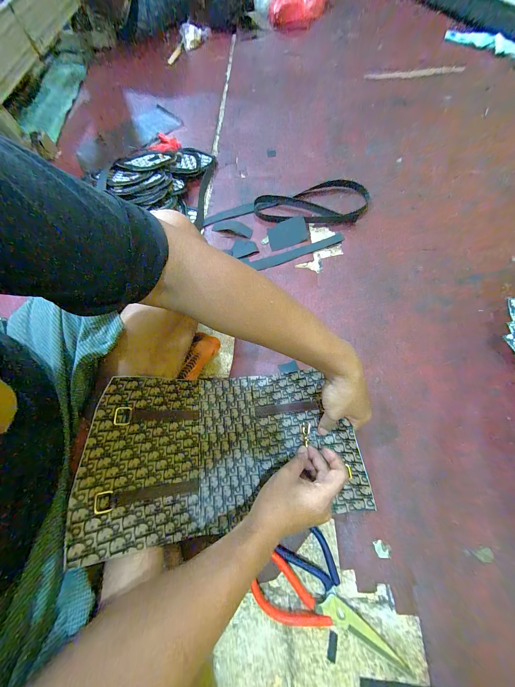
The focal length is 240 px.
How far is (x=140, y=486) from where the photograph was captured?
12.87 inches

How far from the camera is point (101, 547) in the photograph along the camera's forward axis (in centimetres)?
26.6

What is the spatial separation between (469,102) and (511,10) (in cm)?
25.3

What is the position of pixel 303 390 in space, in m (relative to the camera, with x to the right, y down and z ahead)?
(0.077, 0.078, 0.404)

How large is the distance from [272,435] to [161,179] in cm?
68.5

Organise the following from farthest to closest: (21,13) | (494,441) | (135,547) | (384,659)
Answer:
1. (21,13)
2. (494,441)
3. (384,659)
4. (135,547)

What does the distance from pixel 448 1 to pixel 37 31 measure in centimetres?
136.3

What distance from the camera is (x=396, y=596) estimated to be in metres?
0.33

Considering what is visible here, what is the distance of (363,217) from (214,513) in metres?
0.68

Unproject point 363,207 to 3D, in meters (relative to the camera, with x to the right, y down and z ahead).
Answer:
(0.255, -0.327, 0.583)

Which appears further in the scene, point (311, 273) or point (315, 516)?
point (311, 273)

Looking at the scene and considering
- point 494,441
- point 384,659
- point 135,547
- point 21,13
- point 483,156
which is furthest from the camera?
point 483,156

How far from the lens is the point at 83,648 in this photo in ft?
0.68

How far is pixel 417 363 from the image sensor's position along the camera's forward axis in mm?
447

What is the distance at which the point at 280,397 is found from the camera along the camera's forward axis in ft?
1.40

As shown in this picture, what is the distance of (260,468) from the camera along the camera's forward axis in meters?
0.39

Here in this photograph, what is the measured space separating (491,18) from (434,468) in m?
1.47

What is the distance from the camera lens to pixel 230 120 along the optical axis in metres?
0.81

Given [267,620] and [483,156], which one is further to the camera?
[483,156]

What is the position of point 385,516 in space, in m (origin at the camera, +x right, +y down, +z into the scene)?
(0.192, 0.260, 0.364)

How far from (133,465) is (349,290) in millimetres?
499

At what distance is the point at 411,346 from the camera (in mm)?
460

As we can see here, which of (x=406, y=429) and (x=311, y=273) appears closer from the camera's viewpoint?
(x=406, y=429)
